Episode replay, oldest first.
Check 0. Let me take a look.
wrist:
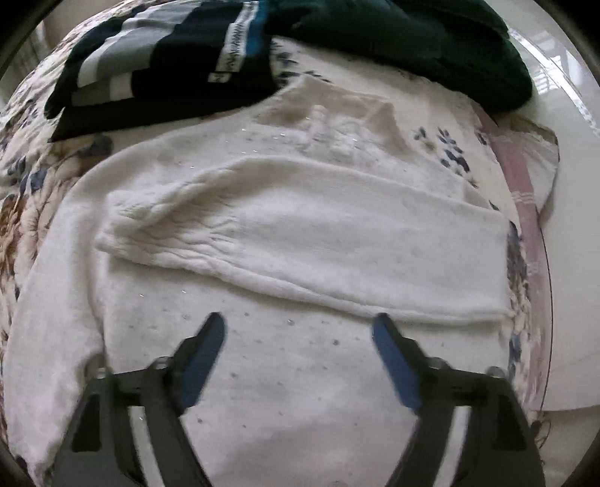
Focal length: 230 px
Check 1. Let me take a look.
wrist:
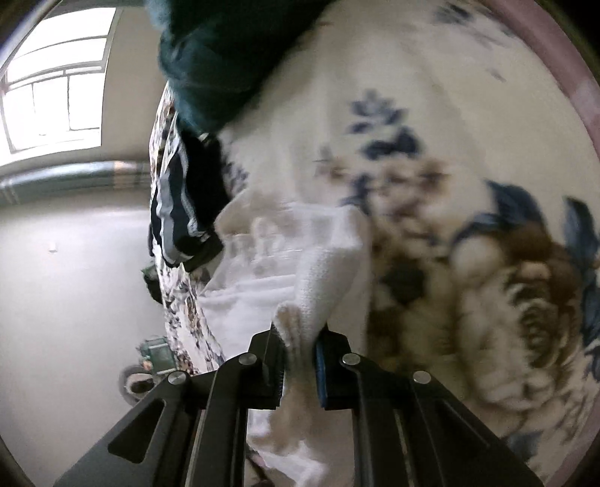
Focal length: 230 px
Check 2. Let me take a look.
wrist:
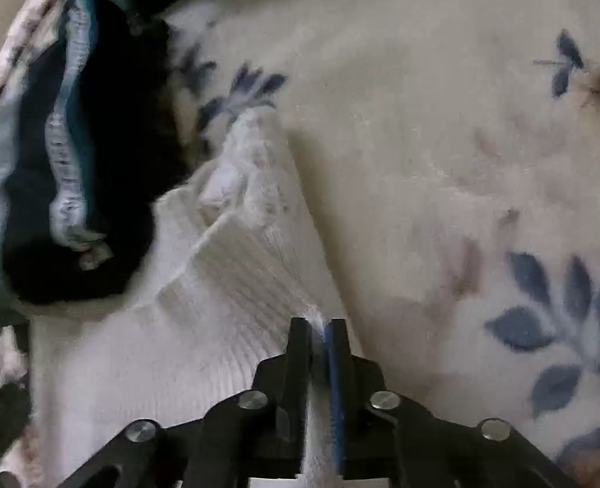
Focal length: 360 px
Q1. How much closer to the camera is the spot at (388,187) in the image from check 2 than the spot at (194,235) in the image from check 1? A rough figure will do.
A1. 263 mm.

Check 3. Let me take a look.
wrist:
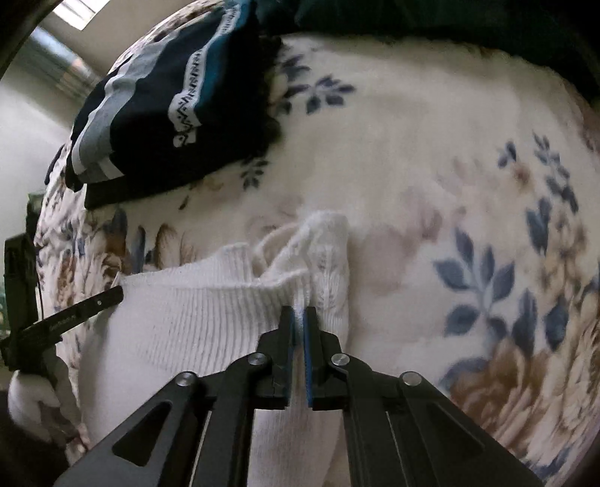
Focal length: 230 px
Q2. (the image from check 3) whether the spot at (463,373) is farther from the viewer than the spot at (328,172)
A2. No.

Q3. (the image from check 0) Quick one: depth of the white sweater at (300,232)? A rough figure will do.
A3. ~178 mm.

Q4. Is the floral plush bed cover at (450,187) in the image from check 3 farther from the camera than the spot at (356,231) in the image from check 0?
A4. No.

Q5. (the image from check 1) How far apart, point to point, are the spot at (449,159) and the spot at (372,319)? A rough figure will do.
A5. ~168 mm.

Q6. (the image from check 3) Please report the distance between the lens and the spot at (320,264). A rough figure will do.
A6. ~126 mm.

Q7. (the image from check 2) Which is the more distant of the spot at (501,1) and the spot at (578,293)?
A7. The spot at (501,1).

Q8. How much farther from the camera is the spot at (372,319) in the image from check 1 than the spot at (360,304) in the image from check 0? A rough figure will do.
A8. 43 mm.

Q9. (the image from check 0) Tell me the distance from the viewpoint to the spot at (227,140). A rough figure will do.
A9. ~190 mm.

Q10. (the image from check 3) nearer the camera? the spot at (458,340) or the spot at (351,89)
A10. The spot at (458,340).

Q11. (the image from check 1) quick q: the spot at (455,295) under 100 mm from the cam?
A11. No.

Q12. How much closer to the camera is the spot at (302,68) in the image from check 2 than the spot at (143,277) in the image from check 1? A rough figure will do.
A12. 1706 mm.

